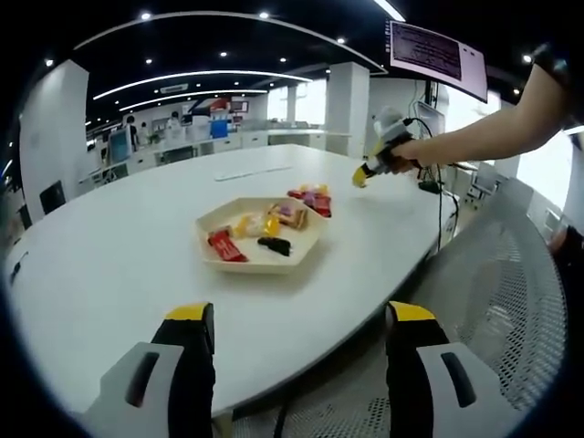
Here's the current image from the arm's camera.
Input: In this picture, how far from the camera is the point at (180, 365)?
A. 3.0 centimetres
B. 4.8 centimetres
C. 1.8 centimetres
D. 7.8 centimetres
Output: B
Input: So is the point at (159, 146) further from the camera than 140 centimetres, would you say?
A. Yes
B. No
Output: A
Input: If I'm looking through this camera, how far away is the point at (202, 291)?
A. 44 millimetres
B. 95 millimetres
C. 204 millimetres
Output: C
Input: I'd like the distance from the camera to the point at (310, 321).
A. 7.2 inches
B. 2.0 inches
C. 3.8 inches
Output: A
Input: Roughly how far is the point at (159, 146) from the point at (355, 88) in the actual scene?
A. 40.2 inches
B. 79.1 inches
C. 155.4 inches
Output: C
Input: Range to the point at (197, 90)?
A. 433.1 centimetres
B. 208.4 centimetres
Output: A
